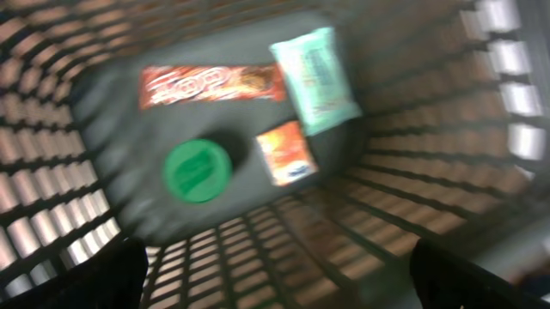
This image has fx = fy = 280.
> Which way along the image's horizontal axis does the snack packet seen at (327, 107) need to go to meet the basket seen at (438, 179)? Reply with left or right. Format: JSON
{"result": "right"}
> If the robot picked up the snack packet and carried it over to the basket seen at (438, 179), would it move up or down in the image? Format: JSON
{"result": "down"}
